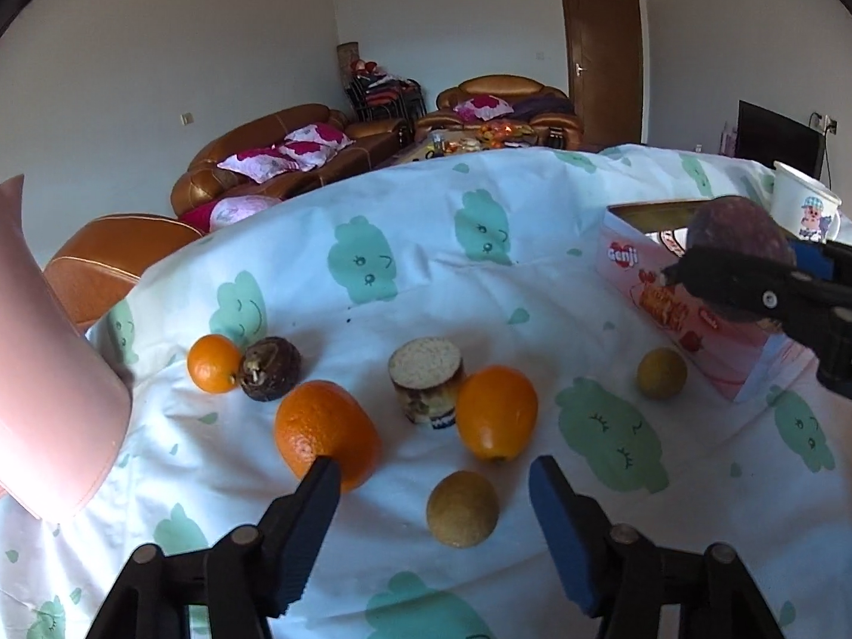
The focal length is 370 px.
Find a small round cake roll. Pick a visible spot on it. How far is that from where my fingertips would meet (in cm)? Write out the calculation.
Where the fingertips would meet: at (432, 465), depth: about 13.1 cm
Small round cake roll: at (425, 369), depth: about 15.4 cm
Forward = object depth - fingertip depth = 15.4 - 13.1 = 2.3 cm
Right of the fingertips: about -0.3 cm
Down from the fingertips: about -3.5 cm
Total distance = sqrt(forward^2 + right^2 + down^2) = sqrt(2.3^2 + (-0.3)^2 + (-3.5)^2) = 4.2 cm
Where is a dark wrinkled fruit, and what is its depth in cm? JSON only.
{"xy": [269, 369], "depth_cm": 18.2}
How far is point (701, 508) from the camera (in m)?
0.115
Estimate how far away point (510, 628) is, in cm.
9.8
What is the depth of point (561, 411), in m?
0.162
